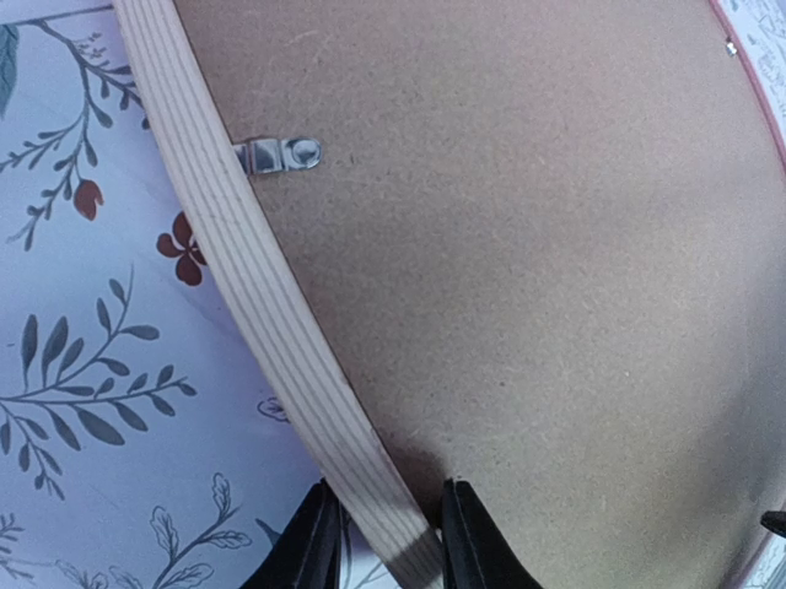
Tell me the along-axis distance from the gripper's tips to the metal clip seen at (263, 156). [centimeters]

4

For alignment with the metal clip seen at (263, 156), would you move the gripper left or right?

left

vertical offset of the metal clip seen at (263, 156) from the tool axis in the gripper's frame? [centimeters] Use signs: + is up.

8

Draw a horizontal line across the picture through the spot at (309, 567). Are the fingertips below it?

no

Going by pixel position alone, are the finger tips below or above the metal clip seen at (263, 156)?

below

